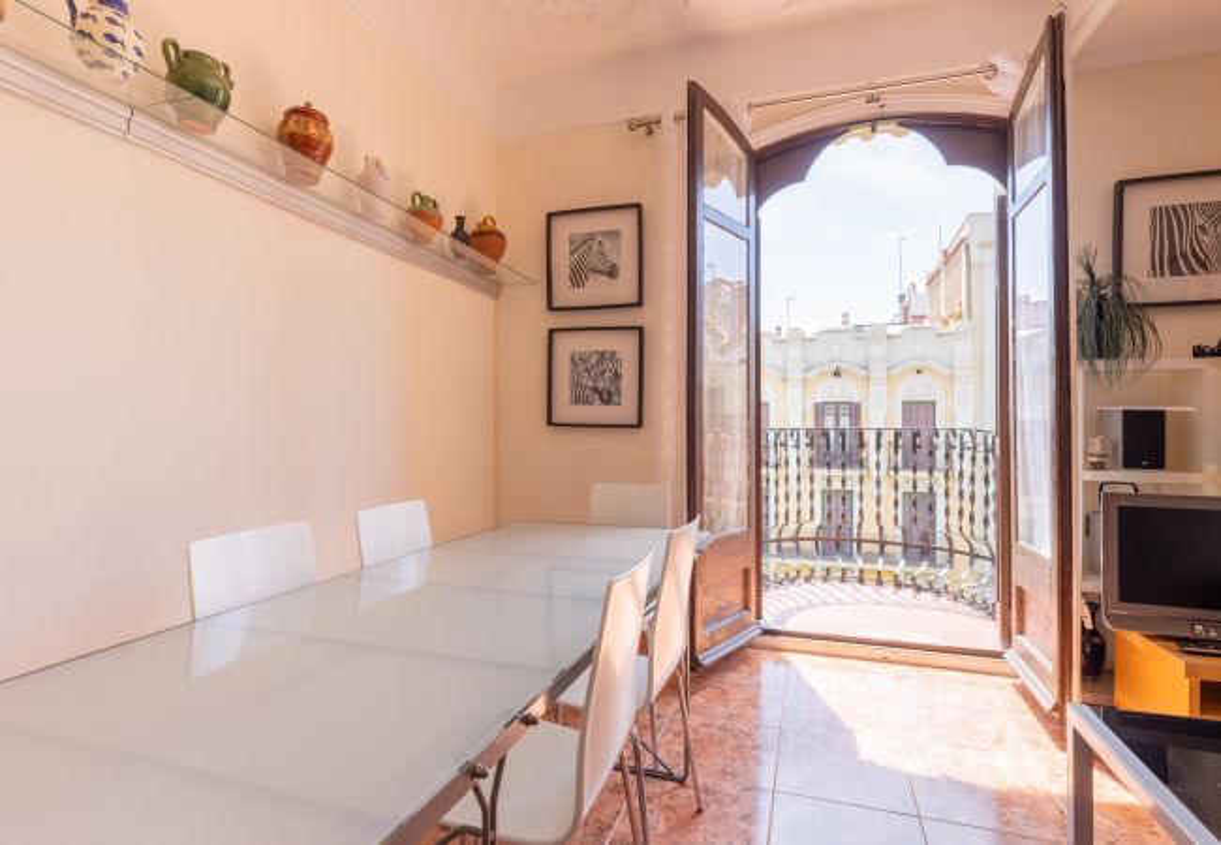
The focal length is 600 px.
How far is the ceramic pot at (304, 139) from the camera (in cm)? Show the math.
Endpoints: (305, 102), (304, 186)
Actual span ~ 28.6 cm
Span in the image = sqrt((305 - 304)**2 + (186 - 102)**2) = 84 px
Depth = focal length * actual span / span in the image = 600 * 28.6 / 84 = 204.3 cm
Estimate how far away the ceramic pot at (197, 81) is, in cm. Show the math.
Endpoints: (197, 50), (197, 134)
Actual span ~ 23.6 cm
Span in the image = 134 - 50 = 84 px
Depth = focal length * actual span / span in the image = 600 * 23.6 / 84 = 168.6 cm
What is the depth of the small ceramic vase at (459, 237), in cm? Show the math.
Endpoints: (460, 214), (460, 260)
Actual span ~ 23.1 cm
Span in the image = 260 - 214 = 46 px
Depth = focal length * actual span / span in the image = 600 * 23.1 / 46 = 301.3 cm
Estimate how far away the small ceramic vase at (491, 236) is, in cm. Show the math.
Endpoints: (471, 231), (505, 253)
Actual span ~ 21.2 cm
Span in the image = sqrt((505 - 471)**2 + (253 - 231)**2) = 40 px
Depth = focal length * actual span / span in the image = 600 * 21.2 / 40 = 318.0 cm
